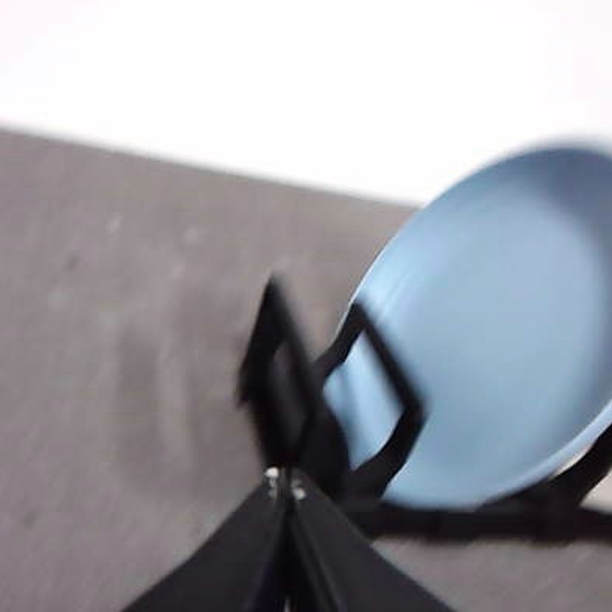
> Compared with the jaws, is the blue plate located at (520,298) on the left or the right?
The blue plate lies to the gripper's right.
> How much farther forward along the gripper's axis is the blue plate than the fingertips?
The remaining forward travel before the fingers are even with the blue plate is 24.9 cm.
